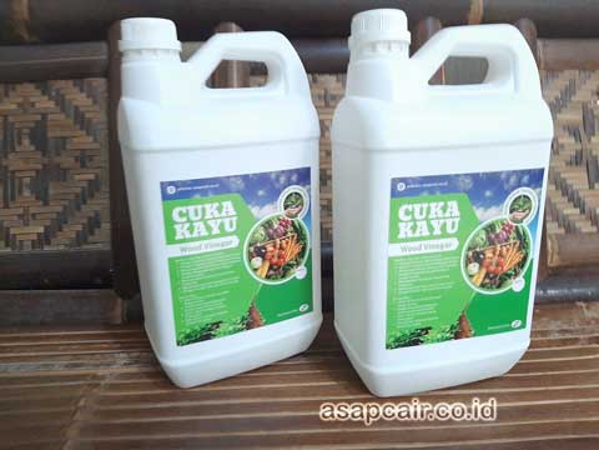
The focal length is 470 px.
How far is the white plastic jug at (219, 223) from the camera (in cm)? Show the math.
Endpoints: (217, 34), (222, 379)
True size ≈ 32.1 cm
Size in pixels = √((222 - 217)² + (379 - 34)²) = 345 px
Distance = focal length × true size / size in pixels = 470 × 32.1 / 345 = 43.7 cm
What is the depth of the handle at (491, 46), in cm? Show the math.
Endpoints: (410, 63), (536, 64)
True size ≈ 10.3 cm
Size in pixels = √((536 - 410)² + (64 - 63)²) = 126 px
Distance = focal length × true size / size in pixels = 470 × 10.3 / 126 = 38.4 cm
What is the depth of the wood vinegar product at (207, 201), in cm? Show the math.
Endpoints: (216, 34), (221, 380)
True size ≈ 32.1 cm
Size in pixels = √((221 - 216)² + (380 - 34)²) = 346 px
Distance = focal length × true size / size in pixels = 470 × 32.1 / 346 = 43.6 cm
